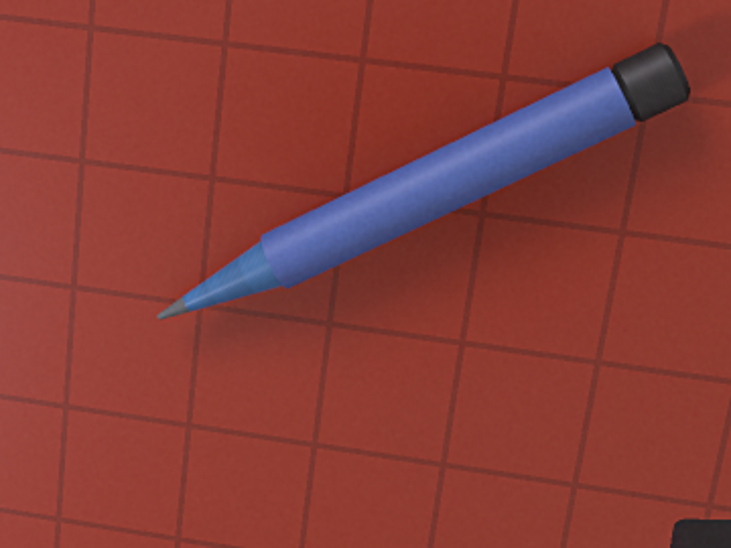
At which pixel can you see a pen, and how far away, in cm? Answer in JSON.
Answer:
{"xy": [451, 177], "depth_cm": 19.8}

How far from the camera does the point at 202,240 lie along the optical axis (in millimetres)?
213

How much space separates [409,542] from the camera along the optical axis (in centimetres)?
22.6

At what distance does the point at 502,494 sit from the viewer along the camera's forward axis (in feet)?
0.73

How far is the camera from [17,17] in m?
0.20

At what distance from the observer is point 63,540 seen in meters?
0.23

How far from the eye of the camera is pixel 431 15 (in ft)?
0.66

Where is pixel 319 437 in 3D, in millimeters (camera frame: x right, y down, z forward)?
(-8, 29, 222)

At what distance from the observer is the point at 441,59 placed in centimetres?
20.3

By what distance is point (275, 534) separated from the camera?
0.746 feet
